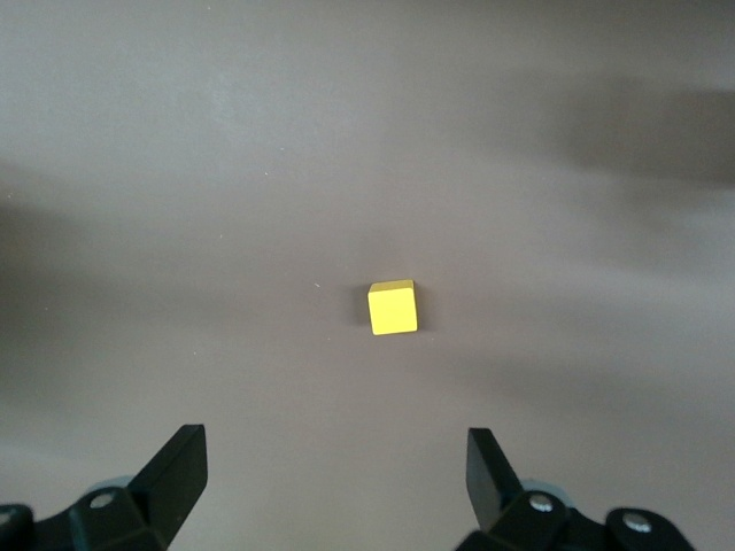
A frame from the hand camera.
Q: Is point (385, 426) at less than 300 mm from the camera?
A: No
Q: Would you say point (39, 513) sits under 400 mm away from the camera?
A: No
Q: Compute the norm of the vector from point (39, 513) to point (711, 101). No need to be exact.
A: 1015 mm
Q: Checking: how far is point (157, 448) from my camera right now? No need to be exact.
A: 610 mm
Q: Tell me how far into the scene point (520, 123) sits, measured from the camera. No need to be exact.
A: 480 mm
